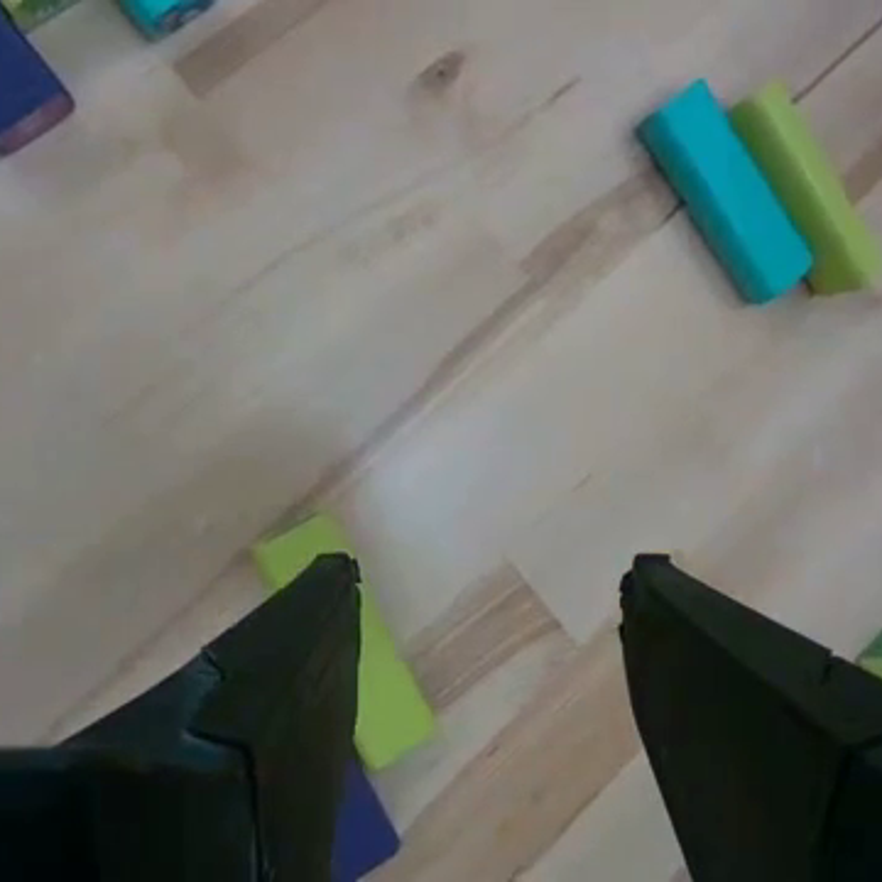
> In a vertically flipped version of this photo, is the cyan-blue rectangular block near (711,170) on the left or right?
right
> Scanning the photo bottom row first and moving up, which gets encountered earlier, the purple block near (368,844) or the yellow-green block near (765,118)?
the purple block
> If someone meant to list the purple block near (368,844) and the cyan-blue rectangular block near (711,170) from left to right but mistakenly went right to left, which would they name first, the purple block near (368,844) or the cyan-blue rectangular block near (711,170)?
the cyan-blue rectangular block
> Moving rightward in the image from the yellow-green block near (765,118), is the gripper heading toward or away from the purple block near (368,844)?
away from
